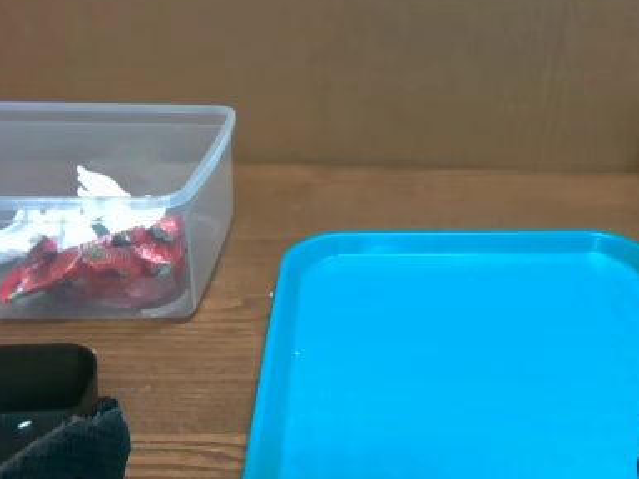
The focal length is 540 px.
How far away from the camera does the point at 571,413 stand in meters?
0.29

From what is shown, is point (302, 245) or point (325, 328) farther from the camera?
point (302, 245)

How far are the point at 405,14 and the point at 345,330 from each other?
1.107 feet

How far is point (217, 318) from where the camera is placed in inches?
15.37

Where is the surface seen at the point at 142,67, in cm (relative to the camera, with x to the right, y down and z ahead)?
(-18.4, -18.1, 59.2)

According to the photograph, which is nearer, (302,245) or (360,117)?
(302,245)

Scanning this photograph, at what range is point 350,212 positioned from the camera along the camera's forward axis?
1.707 ft

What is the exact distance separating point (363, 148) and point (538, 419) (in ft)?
1.27

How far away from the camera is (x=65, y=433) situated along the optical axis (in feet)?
0.27

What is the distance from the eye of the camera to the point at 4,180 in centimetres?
52.1

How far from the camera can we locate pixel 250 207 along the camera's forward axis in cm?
53.6

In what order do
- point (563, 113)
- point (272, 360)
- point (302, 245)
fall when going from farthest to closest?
point (563, 113) > point (302, 245) > point (272, 360)

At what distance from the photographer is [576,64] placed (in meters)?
0.54

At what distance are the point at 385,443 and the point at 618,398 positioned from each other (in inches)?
5.63

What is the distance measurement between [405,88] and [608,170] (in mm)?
259

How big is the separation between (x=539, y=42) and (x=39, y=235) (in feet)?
1.57

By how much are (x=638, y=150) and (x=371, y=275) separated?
38.3cm

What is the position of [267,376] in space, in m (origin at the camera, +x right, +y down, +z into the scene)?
(-0.029, 0.079, 0.318)

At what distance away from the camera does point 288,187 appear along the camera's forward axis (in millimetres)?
572

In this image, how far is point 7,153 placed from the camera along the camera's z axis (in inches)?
20.03

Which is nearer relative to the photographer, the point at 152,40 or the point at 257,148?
the point at 152,40

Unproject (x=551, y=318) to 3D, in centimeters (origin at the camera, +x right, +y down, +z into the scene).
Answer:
(16.5, 5.6, 36.7)

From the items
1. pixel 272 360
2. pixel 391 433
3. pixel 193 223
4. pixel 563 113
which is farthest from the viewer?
pixel 563 113
